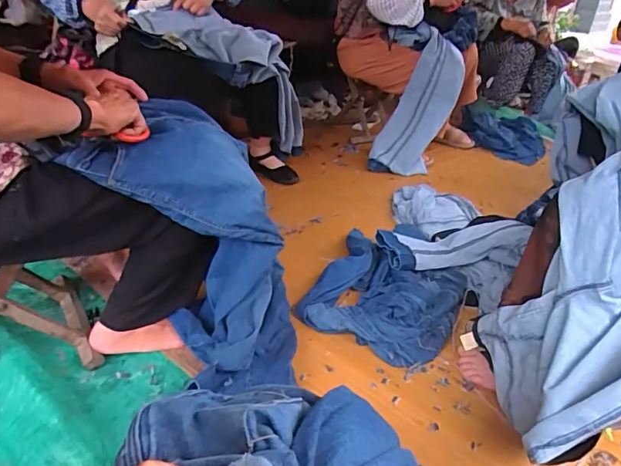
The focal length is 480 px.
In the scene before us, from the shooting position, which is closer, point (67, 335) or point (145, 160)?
point (145, 160)

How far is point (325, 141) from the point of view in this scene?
1.956 m

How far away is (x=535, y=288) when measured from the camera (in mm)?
725

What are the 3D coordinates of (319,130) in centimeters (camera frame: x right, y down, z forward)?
(4.2, -43.0, 202.5)

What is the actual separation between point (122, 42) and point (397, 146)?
0.965 metres

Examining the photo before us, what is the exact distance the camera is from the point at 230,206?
802 mm

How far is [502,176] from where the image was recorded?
6.165ft

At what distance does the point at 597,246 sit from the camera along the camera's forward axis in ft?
2.066

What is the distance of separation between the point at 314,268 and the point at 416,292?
0.356 m

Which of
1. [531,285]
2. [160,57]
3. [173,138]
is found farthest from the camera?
[160,57]

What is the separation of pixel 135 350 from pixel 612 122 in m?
1.306

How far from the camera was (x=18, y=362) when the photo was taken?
0.891 meters

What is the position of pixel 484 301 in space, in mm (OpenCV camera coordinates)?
(418, 164, 1120)

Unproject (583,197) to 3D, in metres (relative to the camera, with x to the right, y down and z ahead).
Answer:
(0.394, -0.052, 0.663)

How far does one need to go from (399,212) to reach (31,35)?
1476 mm

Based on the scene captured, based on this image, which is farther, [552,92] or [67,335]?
[552,92]

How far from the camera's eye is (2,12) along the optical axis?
5.767ft

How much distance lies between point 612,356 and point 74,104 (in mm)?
771

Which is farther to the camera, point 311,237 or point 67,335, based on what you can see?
point 311,237

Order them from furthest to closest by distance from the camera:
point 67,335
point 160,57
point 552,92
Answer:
point 552,92, point 160,57, point 67,335

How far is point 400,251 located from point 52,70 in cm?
78.1

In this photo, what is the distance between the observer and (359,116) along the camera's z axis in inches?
87.00

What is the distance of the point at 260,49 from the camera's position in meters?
1.274
